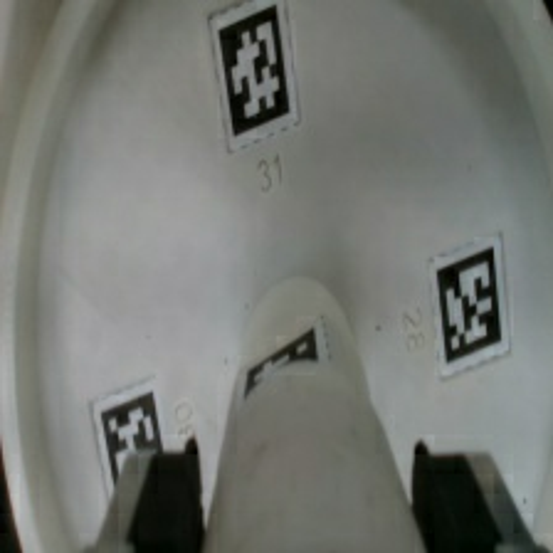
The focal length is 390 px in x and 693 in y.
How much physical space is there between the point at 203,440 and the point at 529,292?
0.409 ft

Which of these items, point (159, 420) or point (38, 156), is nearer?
point (38, 156)

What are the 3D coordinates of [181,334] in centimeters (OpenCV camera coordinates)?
(-3.7, 1.3, 14.5)

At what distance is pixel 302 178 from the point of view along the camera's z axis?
5.49 inches

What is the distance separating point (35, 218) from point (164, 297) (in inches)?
1.78

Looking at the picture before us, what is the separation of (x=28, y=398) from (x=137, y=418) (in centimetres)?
3.8

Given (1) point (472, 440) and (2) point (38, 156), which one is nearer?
(2) point (38, 156)

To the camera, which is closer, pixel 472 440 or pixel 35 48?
pixel 35 48

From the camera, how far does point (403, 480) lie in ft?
0.494

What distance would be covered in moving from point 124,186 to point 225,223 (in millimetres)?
37

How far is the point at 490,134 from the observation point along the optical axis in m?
0.137

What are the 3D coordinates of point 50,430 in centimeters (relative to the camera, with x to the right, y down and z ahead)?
(-8.8, 3.4, 14.9)

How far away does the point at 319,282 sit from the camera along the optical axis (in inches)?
5.63

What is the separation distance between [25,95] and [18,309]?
42 mm

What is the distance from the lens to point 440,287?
0.143m

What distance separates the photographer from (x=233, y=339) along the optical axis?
0.146 meters

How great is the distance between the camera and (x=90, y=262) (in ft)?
0.467

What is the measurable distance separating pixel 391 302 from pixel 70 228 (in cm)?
11.7

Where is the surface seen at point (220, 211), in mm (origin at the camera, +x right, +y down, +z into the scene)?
(-21, -12, 141)

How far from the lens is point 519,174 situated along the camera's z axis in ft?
0.452

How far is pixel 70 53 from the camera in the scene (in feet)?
0.406
